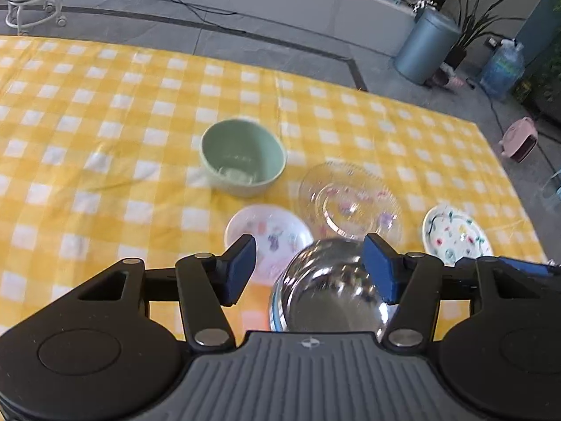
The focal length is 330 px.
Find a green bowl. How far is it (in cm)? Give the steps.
Pixel: (242, 157)
Endpoints: (201, 140), (280, 174)
Span in pixels = √((280 - 201)² + (174 - 140)²) = 86 px
True span ≈ 9.8 cm
Depth = focal length × true span / span in pixels = 330 × 9.8 / 86 = 37.6 cm
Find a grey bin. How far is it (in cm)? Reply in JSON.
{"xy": [432, 37], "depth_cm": 159.8}
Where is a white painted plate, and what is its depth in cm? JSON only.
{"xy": [452, 235], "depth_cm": 46.6}
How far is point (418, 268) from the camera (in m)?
0.092
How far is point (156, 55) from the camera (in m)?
0.497
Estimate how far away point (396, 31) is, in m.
1.764
